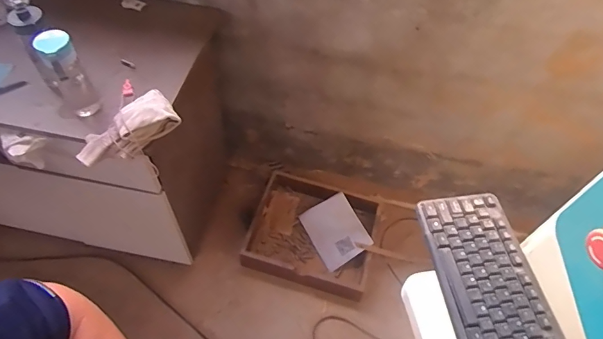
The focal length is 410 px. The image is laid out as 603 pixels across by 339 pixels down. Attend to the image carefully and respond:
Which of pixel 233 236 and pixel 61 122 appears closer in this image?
pixel 61 122

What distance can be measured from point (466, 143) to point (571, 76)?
400 millimetres

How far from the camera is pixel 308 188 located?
175.2 cm

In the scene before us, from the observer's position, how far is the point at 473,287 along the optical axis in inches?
21.72

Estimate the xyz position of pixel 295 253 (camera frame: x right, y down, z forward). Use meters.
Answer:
(-0.024, 0.335, 1.640)

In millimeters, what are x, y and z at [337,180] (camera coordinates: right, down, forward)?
(156, 48, 1778)

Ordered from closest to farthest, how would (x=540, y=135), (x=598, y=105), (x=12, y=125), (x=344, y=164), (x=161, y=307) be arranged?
(x=12, y=125) < (x=598, y=105) < (x=540, y=135) < (x=161, y=307) < (x=344, y=164)

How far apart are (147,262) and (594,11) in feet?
5.228

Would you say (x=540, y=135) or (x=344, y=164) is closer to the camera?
(x=540, y=135)

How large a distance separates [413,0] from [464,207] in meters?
0.713

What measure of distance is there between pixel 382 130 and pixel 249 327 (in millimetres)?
871

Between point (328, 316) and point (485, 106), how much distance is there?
3.027 ft

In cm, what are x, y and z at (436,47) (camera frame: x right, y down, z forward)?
(39.8, -36.0, 121.5)

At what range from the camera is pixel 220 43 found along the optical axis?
1345 millimetres

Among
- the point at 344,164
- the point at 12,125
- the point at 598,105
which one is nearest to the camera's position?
the point at 12,125

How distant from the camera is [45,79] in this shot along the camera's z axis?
1020 mm

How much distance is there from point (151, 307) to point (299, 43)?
1082 millimetres

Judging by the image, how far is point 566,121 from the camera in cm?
127.0

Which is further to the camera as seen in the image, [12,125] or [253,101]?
[253,101]

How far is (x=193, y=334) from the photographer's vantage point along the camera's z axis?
149.4 centimetres

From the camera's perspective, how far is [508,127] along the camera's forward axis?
1381mm

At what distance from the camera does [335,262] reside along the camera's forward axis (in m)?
1.595

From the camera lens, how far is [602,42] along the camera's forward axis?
3.533 feet
